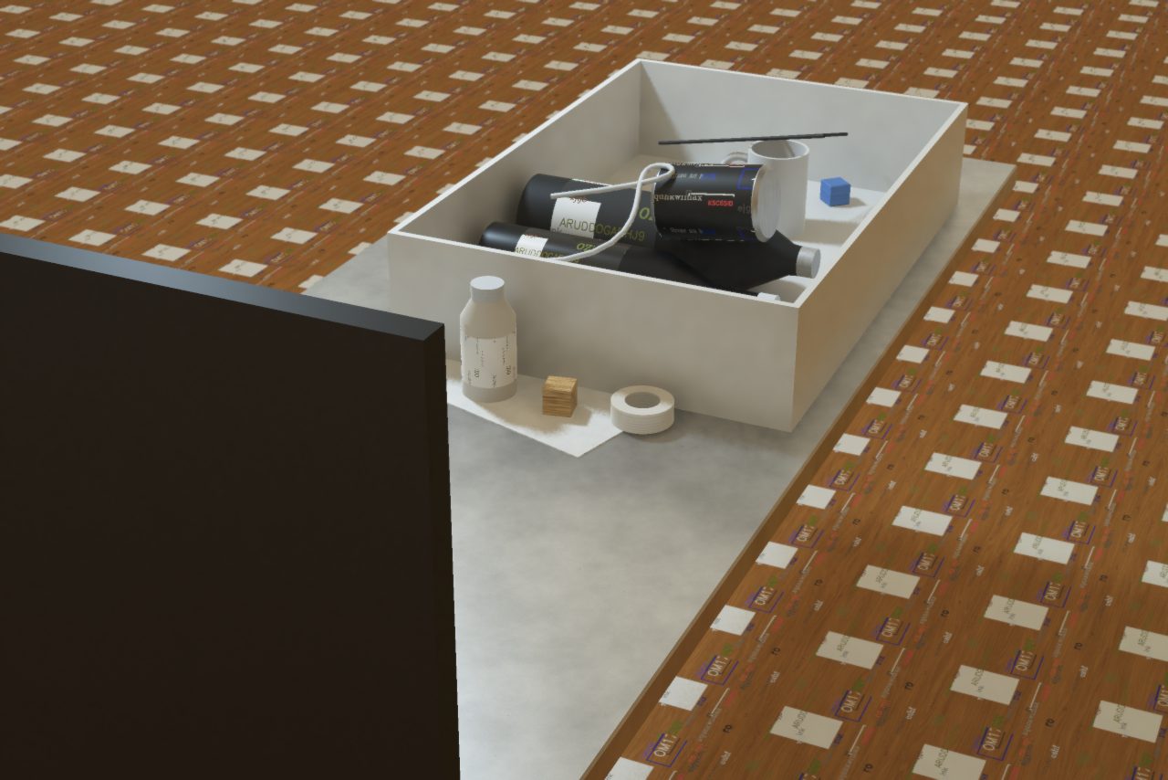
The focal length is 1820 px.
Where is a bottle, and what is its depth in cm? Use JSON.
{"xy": [488, 342], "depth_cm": 161.1}
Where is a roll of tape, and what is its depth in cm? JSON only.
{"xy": [641, 409], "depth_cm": 158.7}
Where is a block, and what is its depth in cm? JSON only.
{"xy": [835, 192], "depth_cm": 205.6}
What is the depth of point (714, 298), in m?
1.569
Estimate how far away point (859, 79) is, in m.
5.063
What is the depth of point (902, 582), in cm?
281.2
